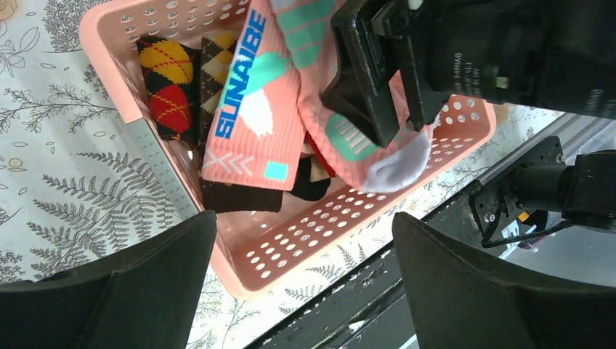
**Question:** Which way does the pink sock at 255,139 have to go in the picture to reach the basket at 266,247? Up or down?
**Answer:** down

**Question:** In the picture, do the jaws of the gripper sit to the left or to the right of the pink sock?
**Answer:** right

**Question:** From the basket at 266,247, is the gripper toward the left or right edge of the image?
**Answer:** right

